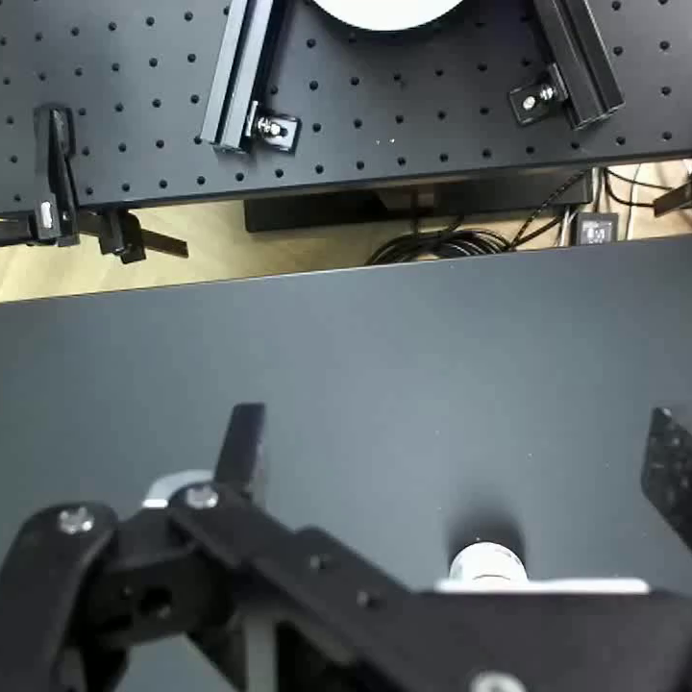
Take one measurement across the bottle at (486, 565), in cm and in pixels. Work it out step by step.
Real span ≈ 5.1 cm
Endpoints: (451, 563), (525, 568)
Span in pixels = √((525 − 451)² + (568 − 563)²) = 74 px
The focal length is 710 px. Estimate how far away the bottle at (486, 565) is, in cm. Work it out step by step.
Distance = focal length × real span ÷ span in pixels = 710 × 5.1 ÷ 74 = 48.9 cm
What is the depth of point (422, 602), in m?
0.086
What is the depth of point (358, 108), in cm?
50.8
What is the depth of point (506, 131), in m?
0.494
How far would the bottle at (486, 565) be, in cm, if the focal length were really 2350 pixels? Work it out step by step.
Distance = focal length × real span ÷ span in pixels = 2350 × 5.1 ÷ 74 = 162.0 cm
